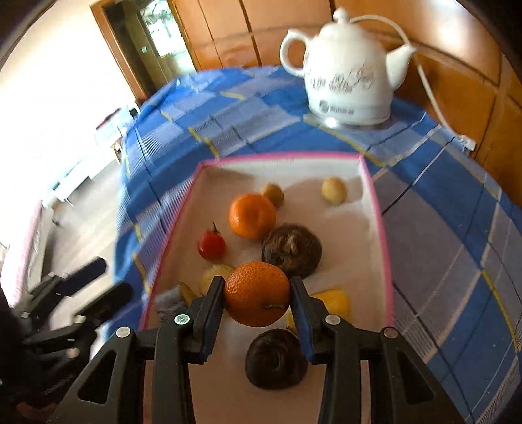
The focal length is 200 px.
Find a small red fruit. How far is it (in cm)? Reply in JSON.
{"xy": [211, 245], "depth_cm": 17.2}
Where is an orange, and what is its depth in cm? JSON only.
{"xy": [256, 293], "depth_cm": 9.9}
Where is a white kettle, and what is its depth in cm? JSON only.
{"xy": [350, 75], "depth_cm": 18.5}
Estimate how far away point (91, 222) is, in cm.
128.5
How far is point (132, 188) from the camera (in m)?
0.29
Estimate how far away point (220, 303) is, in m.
0.10
